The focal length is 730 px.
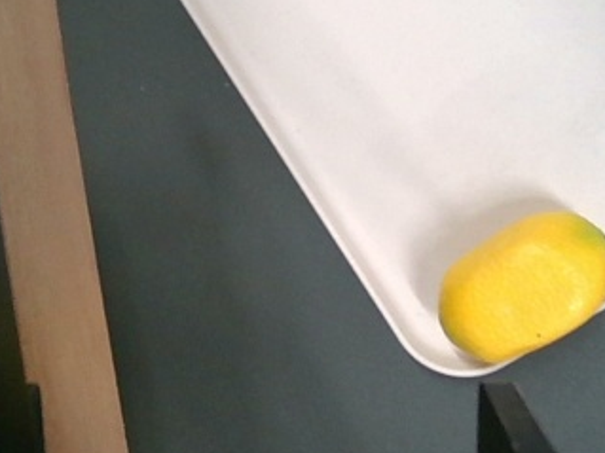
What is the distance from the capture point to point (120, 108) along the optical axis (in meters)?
0.392

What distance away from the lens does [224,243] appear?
39.1 cm

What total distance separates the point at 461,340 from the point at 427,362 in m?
0.042

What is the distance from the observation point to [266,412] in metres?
0.401

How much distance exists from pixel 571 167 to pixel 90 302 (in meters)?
0.231

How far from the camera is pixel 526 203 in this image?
1.162ft

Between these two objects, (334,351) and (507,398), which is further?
(334,351)

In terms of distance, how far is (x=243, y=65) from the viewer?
371mm

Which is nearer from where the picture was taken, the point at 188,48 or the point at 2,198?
the point at 2,198

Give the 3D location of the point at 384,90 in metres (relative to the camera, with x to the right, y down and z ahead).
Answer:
(0.041, -0.068, 0.359)

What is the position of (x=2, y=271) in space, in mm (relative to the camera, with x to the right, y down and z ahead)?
(-49, 7, 121)

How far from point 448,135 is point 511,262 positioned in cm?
7.3

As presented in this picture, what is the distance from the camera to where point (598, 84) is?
33.9cm

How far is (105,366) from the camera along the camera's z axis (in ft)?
0.789

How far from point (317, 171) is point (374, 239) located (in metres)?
0.045

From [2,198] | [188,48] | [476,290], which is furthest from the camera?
[188,48]

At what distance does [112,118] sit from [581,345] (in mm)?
267

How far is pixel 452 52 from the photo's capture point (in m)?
0.350

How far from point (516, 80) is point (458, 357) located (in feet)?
0.455

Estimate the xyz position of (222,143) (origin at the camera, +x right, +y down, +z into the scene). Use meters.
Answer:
(-0.042, -0.044, 0.383)

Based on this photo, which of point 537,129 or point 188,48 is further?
point 188,48

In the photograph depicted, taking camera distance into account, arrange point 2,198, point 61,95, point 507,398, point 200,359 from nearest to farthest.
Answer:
point 507,398 < point 2,198 < point 61,95 < point 200,359

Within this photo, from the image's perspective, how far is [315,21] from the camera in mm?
361
